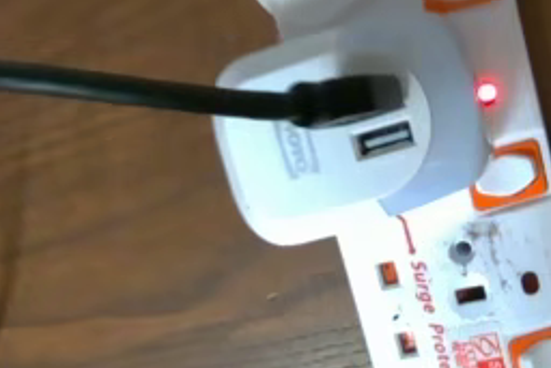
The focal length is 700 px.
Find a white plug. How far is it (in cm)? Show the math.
Position in the image: (321, 179)
Edges: (224, 165), (473, 87)
Span in the image = √((473 - 224)² + (165 - 87)²) = 261 px
True span ≈ 6.5 cm
Distance = focal length × true span / span in the image = 700 × 6.5 / 261 = 17.4 cm
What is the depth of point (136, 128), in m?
0.246
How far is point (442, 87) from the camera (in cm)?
16.0
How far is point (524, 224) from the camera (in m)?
0.196
